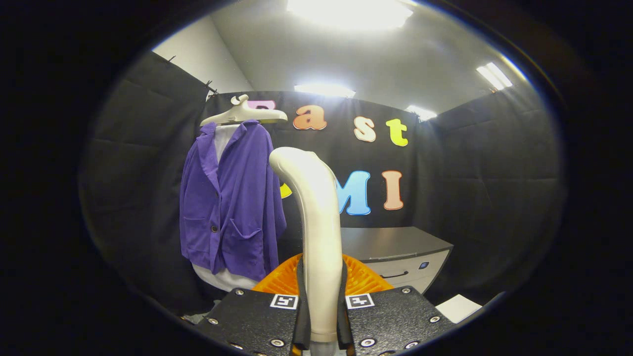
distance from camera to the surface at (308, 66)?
Somewhere near 1.950 m.
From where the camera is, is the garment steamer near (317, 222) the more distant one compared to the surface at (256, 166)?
No
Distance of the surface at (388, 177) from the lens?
Estimated at 1.050 m.
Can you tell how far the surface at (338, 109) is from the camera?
About 1.082 m.
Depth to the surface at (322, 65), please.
1.917 m, roughly.
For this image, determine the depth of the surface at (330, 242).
The depth is 0.110 m.
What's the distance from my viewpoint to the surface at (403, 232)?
Depth: 0.620 m.
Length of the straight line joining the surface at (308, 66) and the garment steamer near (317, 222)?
Approximately 2.909 m.
